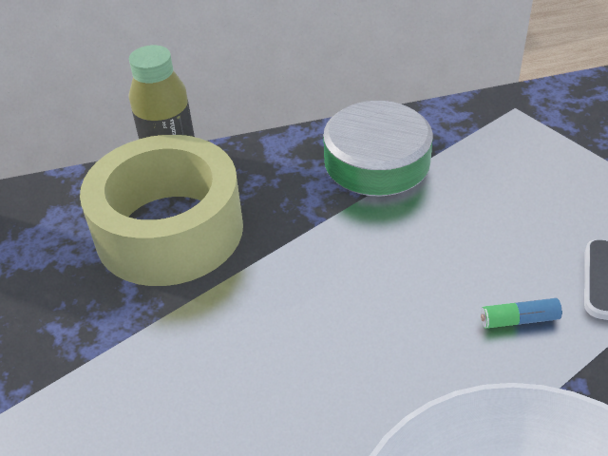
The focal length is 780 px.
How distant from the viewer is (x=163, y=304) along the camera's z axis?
536 mm

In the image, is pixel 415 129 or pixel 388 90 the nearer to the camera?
pixel 415 129

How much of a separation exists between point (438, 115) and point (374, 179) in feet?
0.41

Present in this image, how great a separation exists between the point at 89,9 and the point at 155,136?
33.6 centimetres

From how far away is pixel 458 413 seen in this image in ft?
1.42

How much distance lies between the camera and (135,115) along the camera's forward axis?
0.59 m

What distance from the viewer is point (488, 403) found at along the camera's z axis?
1.424 feet

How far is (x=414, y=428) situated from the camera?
0.42m

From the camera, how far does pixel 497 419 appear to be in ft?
1.43

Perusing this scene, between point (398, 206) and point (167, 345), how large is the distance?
8.02 inches

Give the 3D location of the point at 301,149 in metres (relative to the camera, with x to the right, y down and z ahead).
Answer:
(-0.002, -0.065, 0.649)

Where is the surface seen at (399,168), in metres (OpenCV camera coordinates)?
(0.071, -0.044, 0.581)

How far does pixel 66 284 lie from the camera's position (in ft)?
1.81

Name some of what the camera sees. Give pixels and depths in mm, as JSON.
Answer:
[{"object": "bottle", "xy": [158, 94], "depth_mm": 573}, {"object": "battery", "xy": [521, 313], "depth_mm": 500}, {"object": "can", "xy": [377, 148], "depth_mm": 589}]

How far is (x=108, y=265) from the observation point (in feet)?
1.82

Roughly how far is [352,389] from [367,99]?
61.7cm
